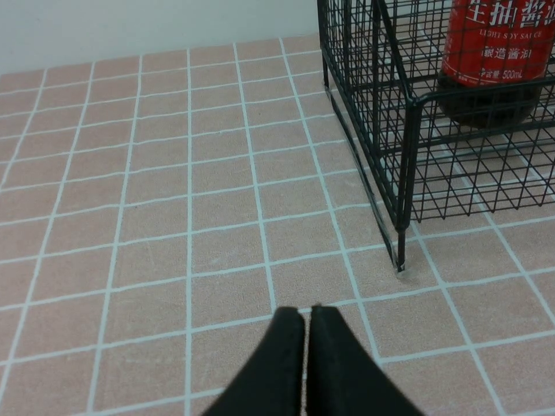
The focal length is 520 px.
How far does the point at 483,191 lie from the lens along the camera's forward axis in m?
0.349

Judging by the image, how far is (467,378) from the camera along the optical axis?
9.99 inches

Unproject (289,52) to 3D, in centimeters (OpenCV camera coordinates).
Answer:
(1.2, -15.7, 53.0)

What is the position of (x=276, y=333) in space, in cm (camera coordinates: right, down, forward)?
(0.0, 2.4, 9.9)

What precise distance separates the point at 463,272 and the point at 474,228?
3.9cm

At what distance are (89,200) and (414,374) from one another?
254 millimetres

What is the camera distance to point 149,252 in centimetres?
33.8

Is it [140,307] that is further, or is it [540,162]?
[540,162]

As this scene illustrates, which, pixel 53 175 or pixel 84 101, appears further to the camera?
pixel 84 101

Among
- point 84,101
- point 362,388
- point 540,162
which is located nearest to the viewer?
point 362,388

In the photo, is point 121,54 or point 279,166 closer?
point 279,166

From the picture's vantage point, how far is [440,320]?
280 millimetres

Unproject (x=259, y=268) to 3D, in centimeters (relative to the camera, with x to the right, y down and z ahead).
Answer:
(-1.1, 3.7, 32.0)

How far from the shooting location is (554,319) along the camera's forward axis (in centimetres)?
27.4

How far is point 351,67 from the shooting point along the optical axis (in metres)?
0.381

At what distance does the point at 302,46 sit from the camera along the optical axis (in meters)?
0.536

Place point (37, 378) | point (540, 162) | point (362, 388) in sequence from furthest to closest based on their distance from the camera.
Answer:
point (540, 162)
point (37, 378)
point (362, 388)

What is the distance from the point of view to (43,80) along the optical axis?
20.69 inches

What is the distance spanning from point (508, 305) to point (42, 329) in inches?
10.24

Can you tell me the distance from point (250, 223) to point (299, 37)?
281 mm

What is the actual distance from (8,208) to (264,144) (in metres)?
0.192

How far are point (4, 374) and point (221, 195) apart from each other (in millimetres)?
170

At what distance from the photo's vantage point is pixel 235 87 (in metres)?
0.486
